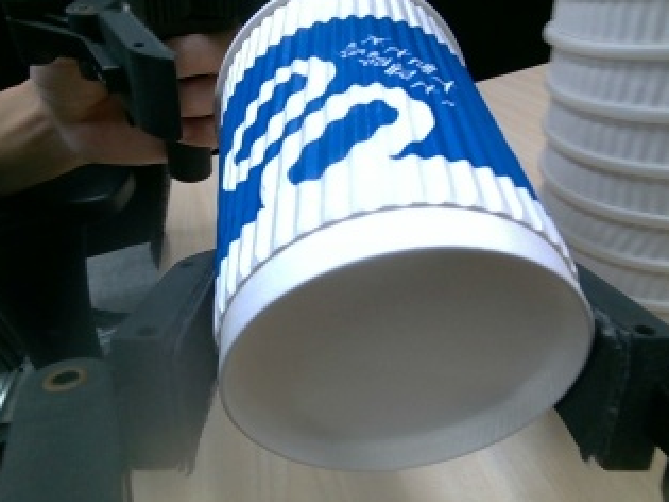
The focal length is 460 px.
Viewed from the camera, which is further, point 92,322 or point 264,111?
point 92,322

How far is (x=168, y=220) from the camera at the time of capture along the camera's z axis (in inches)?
15.53

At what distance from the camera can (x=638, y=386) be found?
0.221 feet

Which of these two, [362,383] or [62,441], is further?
[362,383]

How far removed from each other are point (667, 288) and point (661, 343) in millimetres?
90

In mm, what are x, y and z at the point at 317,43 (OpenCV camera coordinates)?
(-3, -36, 80)

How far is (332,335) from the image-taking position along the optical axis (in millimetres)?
62

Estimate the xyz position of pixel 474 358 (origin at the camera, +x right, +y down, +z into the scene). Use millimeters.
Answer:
(21, 16, 70)

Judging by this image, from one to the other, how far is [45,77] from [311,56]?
17.9cm

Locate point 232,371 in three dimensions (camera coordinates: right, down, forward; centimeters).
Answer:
(-1.4, 1.6, 6.2)

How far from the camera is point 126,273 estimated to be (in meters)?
1.407

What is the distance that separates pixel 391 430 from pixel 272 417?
0.88 inches

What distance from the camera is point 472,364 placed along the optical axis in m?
0.071

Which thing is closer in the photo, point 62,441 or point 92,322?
point 62,441

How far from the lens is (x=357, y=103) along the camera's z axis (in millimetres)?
68

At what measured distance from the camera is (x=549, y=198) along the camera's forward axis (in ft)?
0.523

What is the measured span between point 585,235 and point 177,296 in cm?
12.8

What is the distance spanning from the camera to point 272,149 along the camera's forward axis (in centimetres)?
6.9

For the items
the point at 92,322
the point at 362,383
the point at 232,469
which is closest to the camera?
the point at 362,383

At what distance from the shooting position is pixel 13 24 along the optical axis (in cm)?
13.8

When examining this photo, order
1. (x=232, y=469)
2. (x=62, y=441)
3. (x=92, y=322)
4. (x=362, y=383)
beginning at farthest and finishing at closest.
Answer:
(x=92, y=322)
(x=232, y=469)
(x=362, y=383)
(x=62, y=441)

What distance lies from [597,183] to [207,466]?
0.179 metres

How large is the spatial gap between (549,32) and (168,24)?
14.1cm
